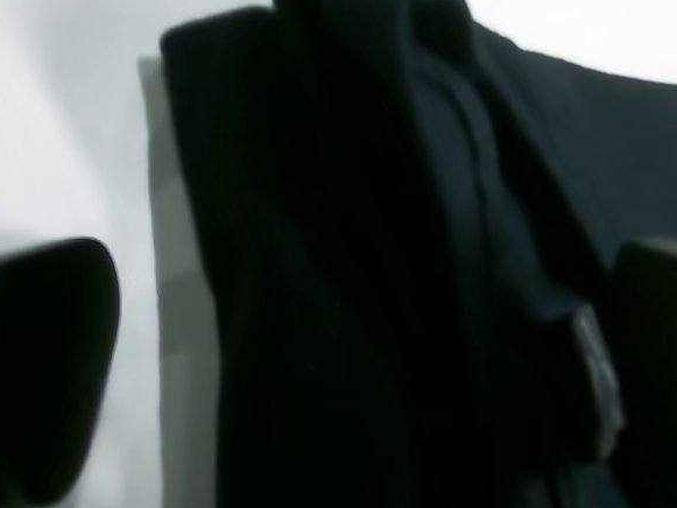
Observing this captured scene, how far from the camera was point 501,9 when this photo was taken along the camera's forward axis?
183mm

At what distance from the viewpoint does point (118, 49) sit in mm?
125

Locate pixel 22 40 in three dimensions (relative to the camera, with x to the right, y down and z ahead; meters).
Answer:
(-0.056, -0.038, 0.118)

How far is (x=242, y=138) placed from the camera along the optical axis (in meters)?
0.106

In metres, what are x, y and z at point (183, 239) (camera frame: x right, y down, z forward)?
(-0.027, -0.002, 0.112)

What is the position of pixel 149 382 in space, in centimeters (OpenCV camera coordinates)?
(-3.3, 2.3, 11.3)

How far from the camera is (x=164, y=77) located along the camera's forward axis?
0.389 ft

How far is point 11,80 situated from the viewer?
115 millimetres

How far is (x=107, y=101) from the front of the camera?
0.399 feet

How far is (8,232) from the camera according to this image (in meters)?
0.108

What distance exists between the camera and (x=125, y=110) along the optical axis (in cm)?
12.2

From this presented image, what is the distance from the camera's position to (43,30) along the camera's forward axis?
0.394 feet
